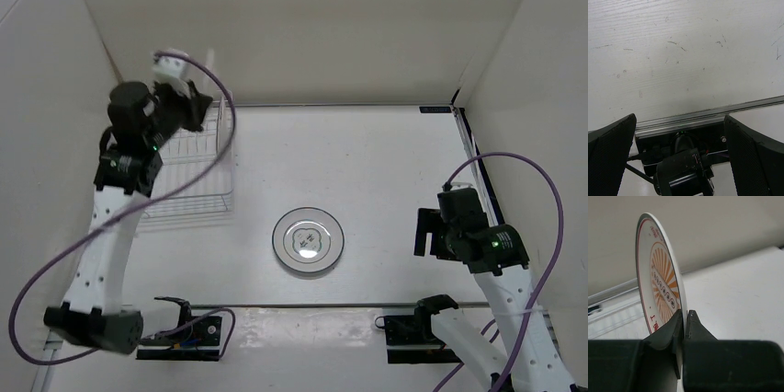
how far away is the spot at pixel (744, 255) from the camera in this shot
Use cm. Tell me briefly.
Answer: I'd estimate 77.1 centimetres.
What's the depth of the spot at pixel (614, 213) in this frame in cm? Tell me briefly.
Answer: I'd say 44.8 centimetres.
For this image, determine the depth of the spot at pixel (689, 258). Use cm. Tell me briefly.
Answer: The camera is 69.2 centimetres from the spot at pixel (689, 258).
